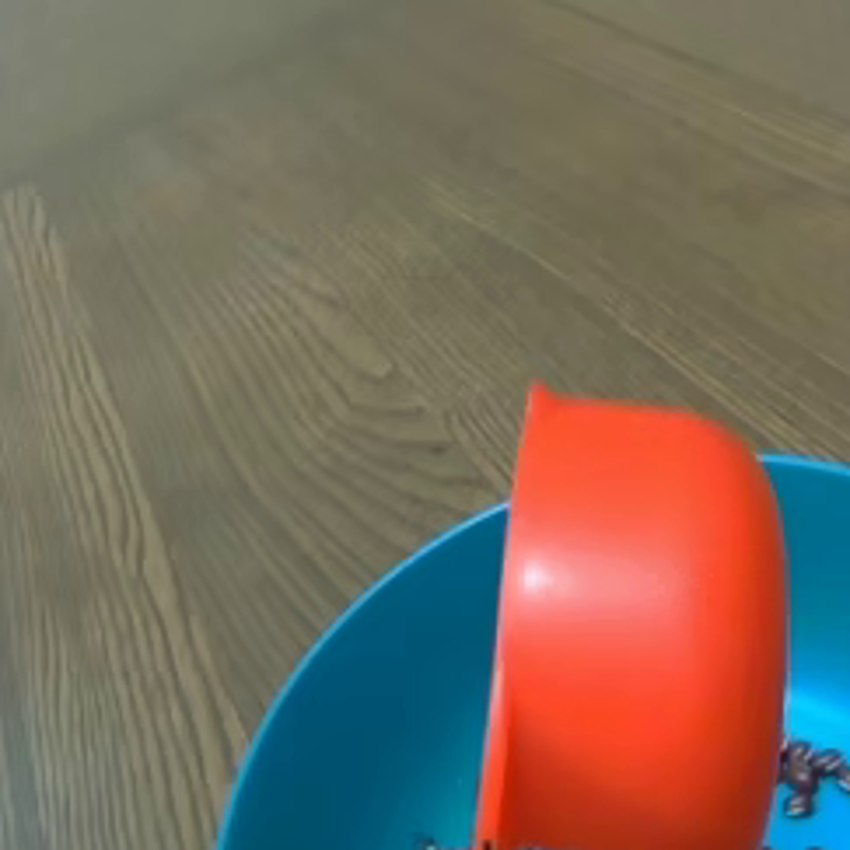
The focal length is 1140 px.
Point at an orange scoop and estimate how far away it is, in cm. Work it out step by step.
Location: (645, 592)
Opposite edges: (497, 653), (782, 682)
Apparent size = √((782 - 497)² + (682 - 653)²) = 286 px
Physical size ≈ 3.2 cm
Distance = focal length × physical size / apparent size = 1140 × 3.2 / 286 = 12.8 cm
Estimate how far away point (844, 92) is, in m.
0.535
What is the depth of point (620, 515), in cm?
12.2
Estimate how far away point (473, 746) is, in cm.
27.7
